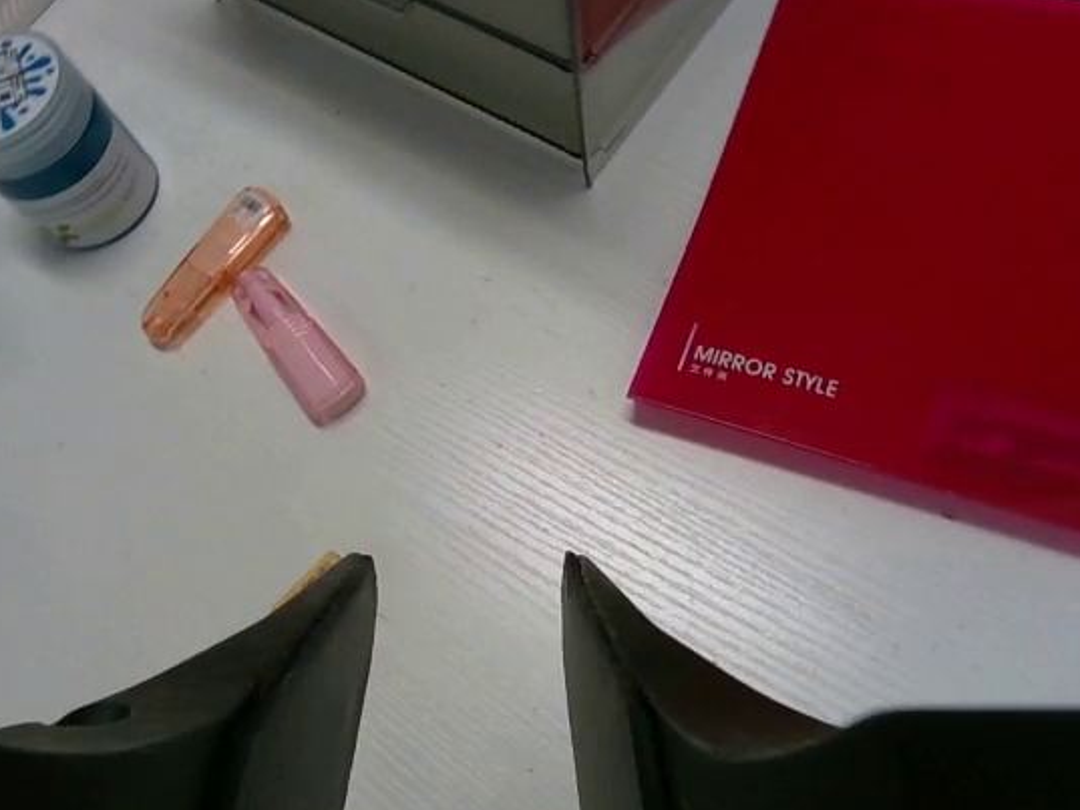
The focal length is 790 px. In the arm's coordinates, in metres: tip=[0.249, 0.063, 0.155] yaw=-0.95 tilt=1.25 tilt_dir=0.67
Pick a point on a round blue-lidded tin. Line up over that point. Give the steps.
Round blue-lidded tin: pixel (15, 111)
Spot straight below the gripper: (549, 673)
Gap right in the picture: about -0.211 m
Gap up in the picture: about 0.222 m
Picture right, in the arm's axes = (cos(yaw), sin(yaw)) = (cos(-0.95), sin(-0.95)) = (0.582, -0.813)
Picture up, in the arm's axes = (-sin(yaw), cos(yaw)) = (0.813, 0.582)
Move = gap right * picture right + gap up * picture up = -0.211 * (0.582, -0.813) + 0.222 * (0.813, 0.582) = (0.058, 0.301) m
Goal = tip + move = (0.249, 0.063) + (0.058, 0.301) = (0.307, 0.364) m
Distance to move = sqrt(0.058^2 + 0.301^2) = 0.307 m
Lined up before the move (within 0.02 m)? 0.307 >= 0.02, so no
